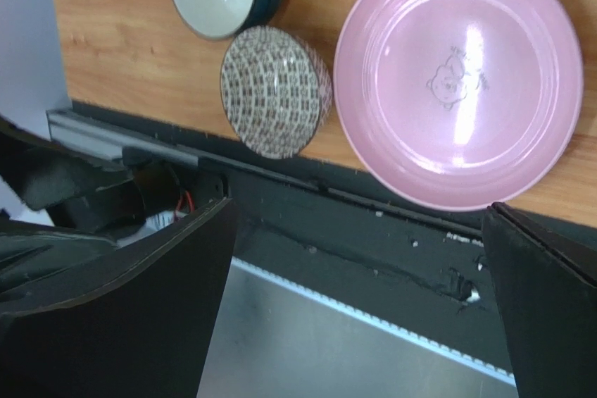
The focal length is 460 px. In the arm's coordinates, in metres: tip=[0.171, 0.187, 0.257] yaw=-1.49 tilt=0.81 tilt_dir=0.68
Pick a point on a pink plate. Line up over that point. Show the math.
Pink plate: pixel (459, 82)
Spot straight below the gripper: (521, 115)
Offset right in the image ≈ -0.051 m
Offset up in the image ≈ 0.024 m
Image right, in the arm's axes = (cos(yaw), sin(yaw)) = (cos(-1.49), sin(-1.49)) = (0.081, -0.997)
Image up, in the arm's axes = (-sin(yaw), cos(yaw)) = (0.997, 0.081)
Move = offset right · image right + offset up · image up = -0.051 · (0.081, -0.997) + 0.024 · (0.997, 0.081) = (0.020, 0.053) m
Target = tip + move = (0.171, 0.187) + (0.020, 0.053) = (0.191, 0.240) m
Distance to move = √(0.020² + 0.053²) = 0.057 m
Lined up before the move (within 0.02 m)? 0.057 ≥ 0.02, so no
